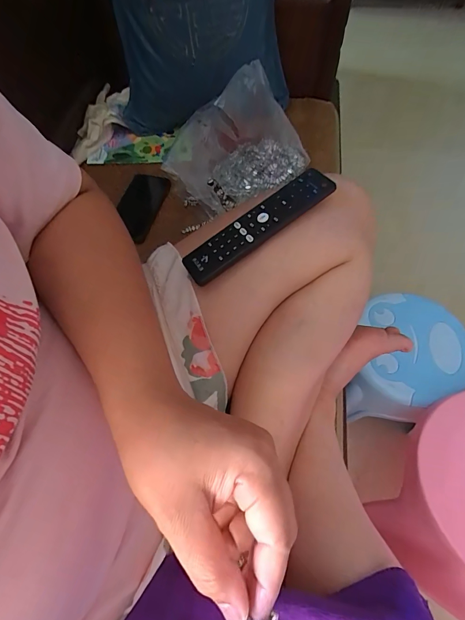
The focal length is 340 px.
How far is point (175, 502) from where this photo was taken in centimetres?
16.0

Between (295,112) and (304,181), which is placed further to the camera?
(295,112)

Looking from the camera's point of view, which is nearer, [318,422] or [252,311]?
[252,311]

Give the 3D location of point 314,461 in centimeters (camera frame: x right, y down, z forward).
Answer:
(9.2, 17.0, 37.9)

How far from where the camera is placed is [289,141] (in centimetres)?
67.9

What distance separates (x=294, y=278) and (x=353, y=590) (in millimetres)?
267

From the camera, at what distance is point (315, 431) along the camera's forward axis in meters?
0.405

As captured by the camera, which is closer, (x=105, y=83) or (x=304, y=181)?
(x=304, y=181)

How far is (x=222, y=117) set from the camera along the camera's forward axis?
567mm

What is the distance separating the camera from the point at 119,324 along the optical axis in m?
0.229

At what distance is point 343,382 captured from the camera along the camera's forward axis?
0.464m

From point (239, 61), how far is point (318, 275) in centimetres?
62.0

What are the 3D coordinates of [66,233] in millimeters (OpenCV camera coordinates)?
(-121, -56, 246)

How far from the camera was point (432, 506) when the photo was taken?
0.567m

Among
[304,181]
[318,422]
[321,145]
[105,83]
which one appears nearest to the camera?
[304,181]

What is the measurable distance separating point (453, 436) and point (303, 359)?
1.396 ft

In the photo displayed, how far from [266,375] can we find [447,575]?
0.455m

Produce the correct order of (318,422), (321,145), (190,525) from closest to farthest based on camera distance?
1. (190,525)
2. (318,422)
3. (321,145)

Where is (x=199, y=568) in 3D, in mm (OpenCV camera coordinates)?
(-15, 119, 155)

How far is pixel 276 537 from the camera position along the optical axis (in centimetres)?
16.2

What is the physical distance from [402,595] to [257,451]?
0.197 meters

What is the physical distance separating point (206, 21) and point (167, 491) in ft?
2.345

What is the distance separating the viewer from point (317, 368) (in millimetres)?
351
